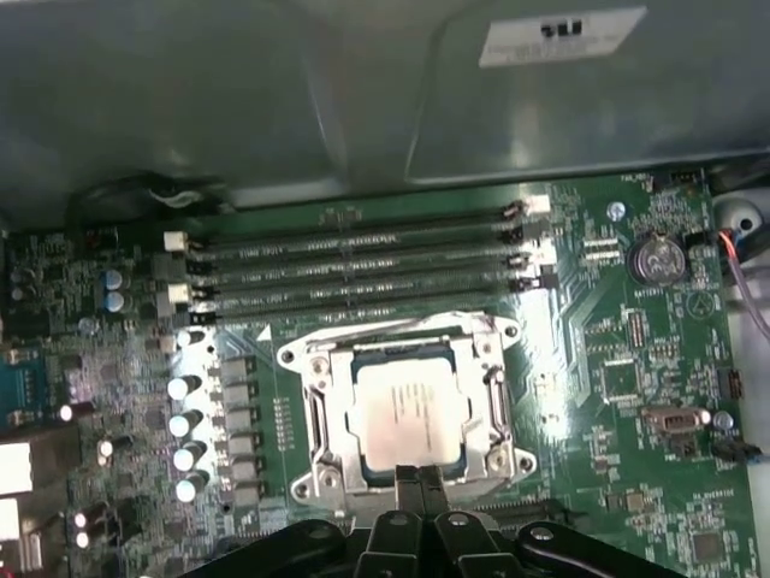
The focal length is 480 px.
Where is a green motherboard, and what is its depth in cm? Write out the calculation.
Pixel: (597, 271)
Edges: (78, 425), (737, 372)
Span in pixels = sqrt((737 - 78)^2 + (425 - 372)^2) = 661 px
Physical span: about 27.7 cm
Depth = focal length * physical span / span in pixels = 480 * 27.7 / 661 = 20.1 cm
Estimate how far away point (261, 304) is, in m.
0.199
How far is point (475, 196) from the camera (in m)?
0.202
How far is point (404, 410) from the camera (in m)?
0.191
